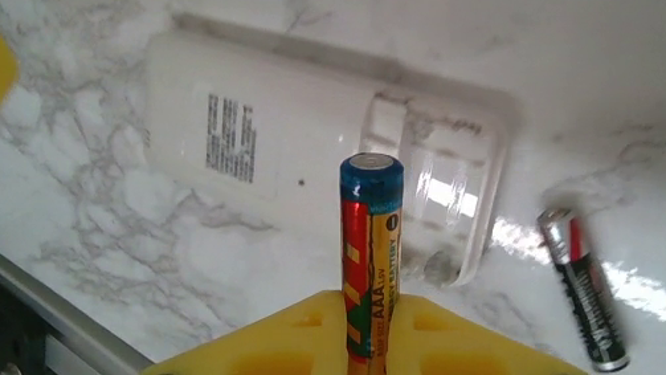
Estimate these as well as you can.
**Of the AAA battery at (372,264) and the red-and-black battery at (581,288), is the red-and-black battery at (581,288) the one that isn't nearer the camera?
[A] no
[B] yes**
B

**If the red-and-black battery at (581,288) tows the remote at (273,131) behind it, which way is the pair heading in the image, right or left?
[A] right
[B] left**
A

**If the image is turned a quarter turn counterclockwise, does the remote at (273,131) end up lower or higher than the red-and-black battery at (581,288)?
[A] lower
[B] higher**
A

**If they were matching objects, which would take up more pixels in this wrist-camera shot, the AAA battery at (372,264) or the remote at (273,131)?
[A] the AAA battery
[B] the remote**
A

